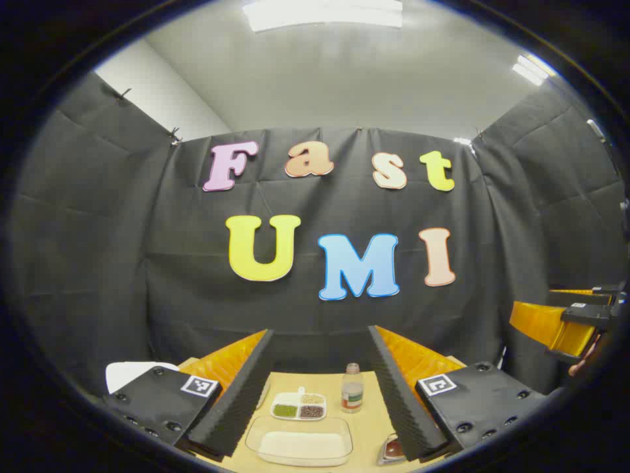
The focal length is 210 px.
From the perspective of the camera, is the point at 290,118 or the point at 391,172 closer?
the point at 391,172

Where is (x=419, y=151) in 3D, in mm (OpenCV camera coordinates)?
(553, -517, 929)

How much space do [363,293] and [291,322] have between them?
349 mm

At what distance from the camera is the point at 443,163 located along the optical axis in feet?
2.804

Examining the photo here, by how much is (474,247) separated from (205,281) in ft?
4.069

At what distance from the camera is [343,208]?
37.28 inches

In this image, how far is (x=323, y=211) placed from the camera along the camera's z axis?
3.129 ft

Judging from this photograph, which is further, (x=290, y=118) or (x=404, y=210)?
(x=290, y=118)

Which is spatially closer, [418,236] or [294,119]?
[418,236]

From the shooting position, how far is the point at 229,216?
94.3cm

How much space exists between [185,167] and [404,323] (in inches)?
58.02

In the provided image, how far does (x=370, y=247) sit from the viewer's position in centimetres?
89.3

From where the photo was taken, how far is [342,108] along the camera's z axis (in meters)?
2.045

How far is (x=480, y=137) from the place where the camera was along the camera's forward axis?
0.759 meters

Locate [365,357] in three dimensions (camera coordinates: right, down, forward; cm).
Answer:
(22.8, 63.4, 79.5)

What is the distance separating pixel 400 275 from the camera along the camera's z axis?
0.831 meters

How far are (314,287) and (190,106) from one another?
8.235 feet
